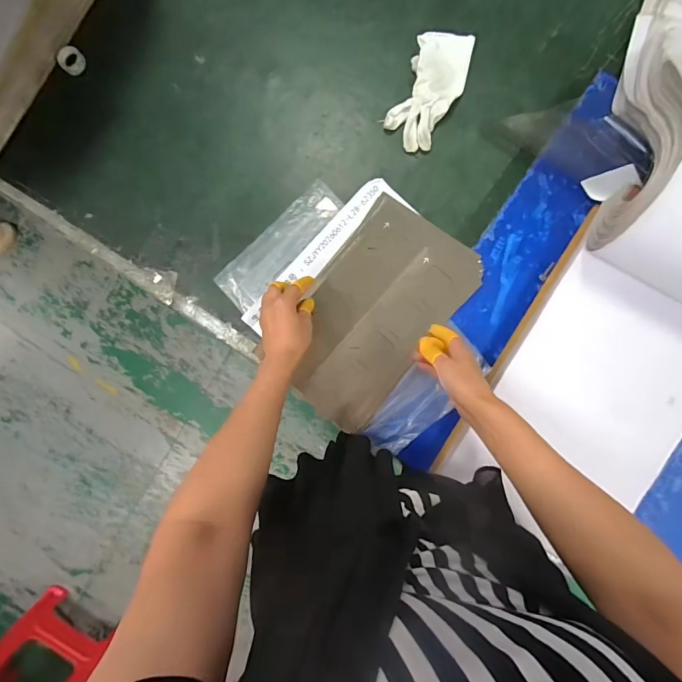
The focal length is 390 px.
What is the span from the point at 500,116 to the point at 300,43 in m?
0.32

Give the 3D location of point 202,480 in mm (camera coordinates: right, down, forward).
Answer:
(-123, 124, 346)

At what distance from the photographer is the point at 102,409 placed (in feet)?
4.79

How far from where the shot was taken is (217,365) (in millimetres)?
1397

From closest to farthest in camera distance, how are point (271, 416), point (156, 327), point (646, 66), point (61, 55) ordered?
point (271, 416) < point (646, 66) < point (61, 55) < point (156, 327)

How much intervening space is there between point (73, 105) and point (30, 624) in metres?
1.59

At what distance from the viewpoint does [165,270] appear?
2.007 ft

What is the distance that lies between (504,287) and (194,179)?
0.50m

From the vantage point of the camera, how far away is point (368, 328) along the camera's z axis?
58.0cm

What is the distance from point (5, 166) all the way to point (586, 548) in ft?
3.02

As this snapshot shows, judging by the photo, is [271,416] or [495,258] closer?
[271,416]

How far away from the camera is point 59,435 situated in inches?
56.78

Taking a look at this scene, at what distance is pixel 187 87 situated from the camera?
0.60 metres

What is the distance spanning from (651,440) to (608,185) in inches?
14.02

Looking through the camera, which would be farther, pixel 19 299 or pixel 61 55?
pixel 19 299

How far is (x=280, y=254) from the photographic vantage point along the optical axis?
0.60 meters

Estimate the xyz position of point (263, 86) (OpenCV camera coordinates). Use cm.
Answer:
(-11.9, -39.0, 59.9)

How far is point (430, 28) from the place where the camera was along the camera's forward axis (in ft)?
1.93

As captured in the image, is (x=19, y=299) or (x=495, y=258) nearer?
(x=495, y=258)

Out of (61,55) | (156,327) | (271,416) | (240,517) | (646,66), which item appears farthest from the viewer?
(156,327)

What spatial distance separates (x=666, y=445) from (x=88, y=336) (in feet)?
5.52

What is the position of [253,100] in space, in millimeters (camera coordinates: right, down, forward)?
(-133, -367, 597)

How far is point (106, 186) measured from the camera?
2.011ft
